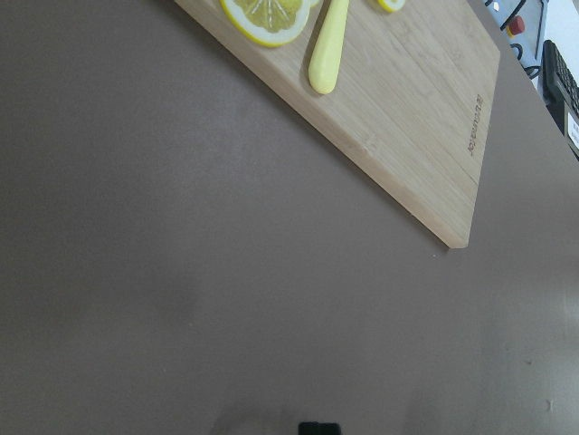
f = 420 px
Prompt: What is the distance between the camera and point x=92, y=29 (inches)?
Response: 7.8 inches from the camera.

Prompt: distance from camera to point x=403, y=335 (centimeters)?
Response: Looks like 32.2 centimeters.

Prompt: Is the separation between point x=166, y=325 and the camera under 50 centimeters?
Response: Yes

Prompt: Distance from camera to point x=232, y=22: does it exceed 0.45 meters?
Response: No

